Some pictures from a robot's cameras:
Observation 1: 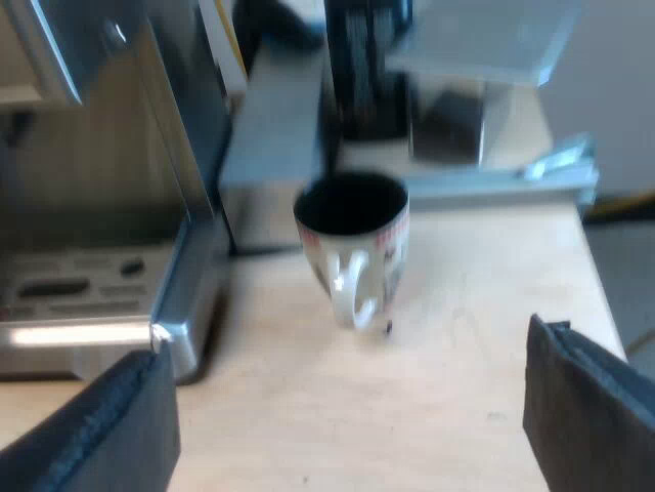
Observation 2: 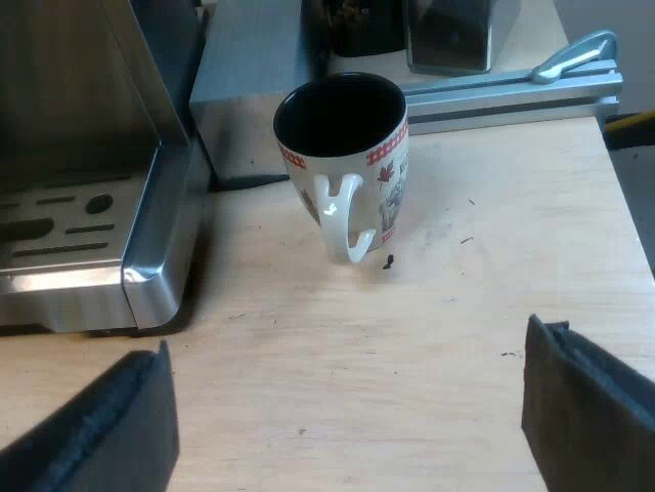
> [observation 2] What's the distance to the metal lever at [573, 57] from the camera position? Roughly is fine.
489 mm.
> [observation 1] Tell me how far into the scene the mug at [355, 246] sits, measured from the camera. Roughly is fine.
It's 418 mm away.
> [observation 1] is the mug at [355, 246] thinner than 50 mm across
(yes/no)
No.
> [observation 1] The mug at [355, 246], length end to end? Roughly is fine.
I'd say 120 mm.
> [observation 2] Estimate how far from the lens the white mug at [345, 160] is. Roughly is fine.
About 362 mm.
